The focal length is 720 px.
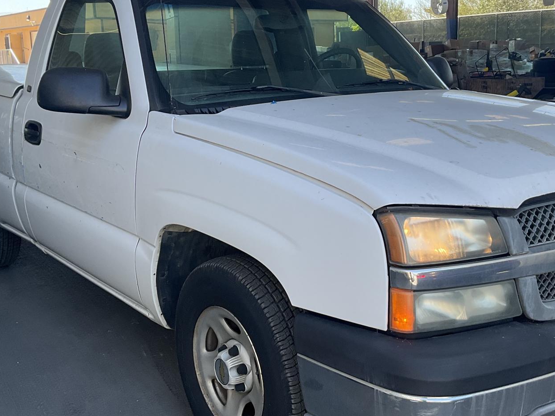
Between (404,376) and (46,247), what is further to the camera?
(46,247)

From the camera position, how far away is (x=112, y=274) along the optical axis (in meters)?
3.34

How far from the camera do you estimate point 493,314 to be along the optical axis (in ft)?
6.83

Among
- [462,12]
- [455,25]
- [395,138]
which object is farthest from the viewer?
[462,12]

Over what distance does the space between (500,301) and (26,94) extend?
2.99 meters

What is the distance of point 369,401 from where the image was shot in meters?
2.03

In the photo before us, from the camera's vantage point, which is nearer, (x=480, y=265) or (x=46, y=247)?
(x=480, y=265)

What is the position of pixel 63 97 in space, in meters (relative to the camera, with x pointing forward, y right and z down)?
(2.97, -0.88, -0.45)

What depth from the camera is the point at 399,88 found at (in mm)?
3546

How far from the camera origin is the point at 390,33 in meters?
3.99

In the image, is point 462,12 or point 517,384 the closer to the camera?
point 517,384

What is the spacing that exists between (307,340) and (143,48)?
62.7 inches

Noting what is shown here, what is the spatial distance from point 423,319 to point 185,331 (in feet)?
3.74

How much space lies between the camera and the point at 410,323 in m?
2.01

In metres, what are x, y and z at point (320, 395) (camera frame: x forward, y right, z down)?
(2.16, 0.13, 0.56)

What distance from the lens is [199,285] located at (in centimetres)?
267

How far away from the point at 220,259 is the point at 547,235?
3.67 ft

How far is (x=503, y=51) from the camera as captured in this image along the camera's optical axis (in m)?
18.1

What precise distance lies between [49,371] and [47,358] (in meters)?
0.17

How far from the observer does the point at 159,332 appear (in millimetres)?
4094

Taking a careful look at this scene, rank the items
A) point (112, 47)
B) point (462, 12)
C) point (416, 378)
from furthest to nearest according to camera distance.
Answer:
point (462, 12) → point (112, 47) → point (416, 378)

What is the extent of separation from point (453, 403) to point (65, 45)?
2.88 m

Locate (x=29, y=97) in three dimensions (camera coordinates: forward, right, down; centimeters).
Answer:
(401, -137, -61)
